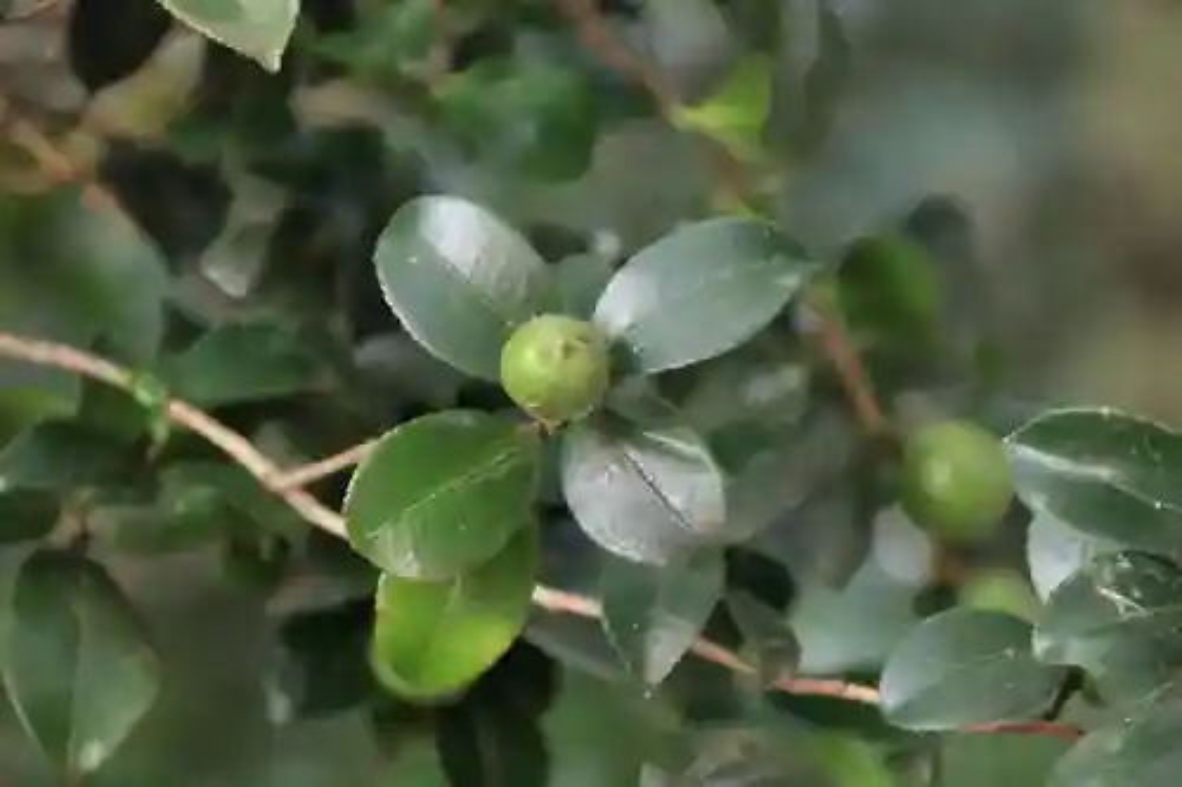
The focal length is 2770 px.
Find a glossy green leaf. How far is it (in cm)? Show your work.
Pixel: (700, 291)
Edge pixels: (608, 334), (802, 246)
Size in pixels = sqrt((802 - 608)**2 + (334 - 246)**2) = 213 px
True size ~ 3.4 cm
Distance = focal length * true size / size in pixels = 2770 * 3.4 / 213 = 44.2 cm
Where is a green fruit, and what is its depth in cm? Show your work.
Pixel: (956, 480)
Edge pixels: (934, 424), (979, 540)
Size in pixels = sqrt((979 - 934)**2 + (540 - 424)**2) = 124 px
True size ~ 2.4 cm
Distance = focal length * true size / size in pixels = 2770 * 2.4 / 124 = 53.6 cm
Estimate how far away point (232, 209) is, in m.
0.541
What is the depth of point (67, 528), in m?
0.503
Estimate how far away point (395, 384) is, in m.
0.529
